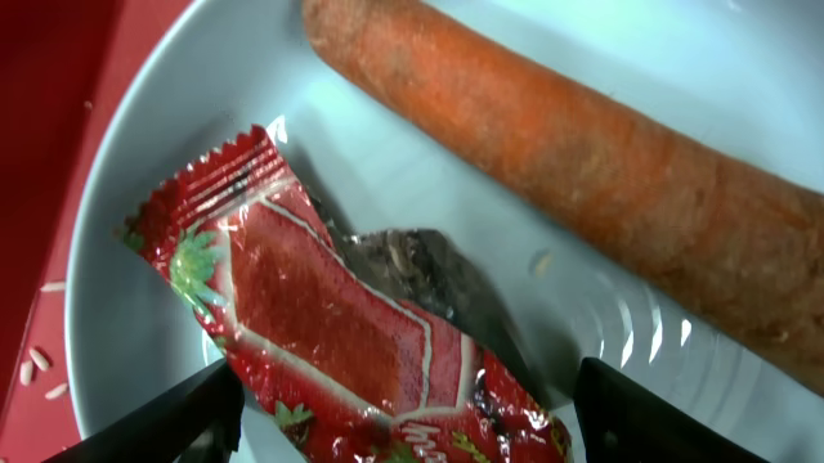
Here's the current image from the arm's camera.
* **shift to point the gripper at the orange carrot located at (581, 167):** right: 2.8 cm / up: 5.3 cm
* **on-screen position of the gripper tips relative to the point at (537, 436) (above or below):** above
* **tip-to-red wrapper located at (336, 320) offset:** left: 1.3 cm / up: 2.3 cm / back: 0.7 cm
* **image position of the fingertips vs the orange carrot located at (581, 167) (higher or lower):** lower
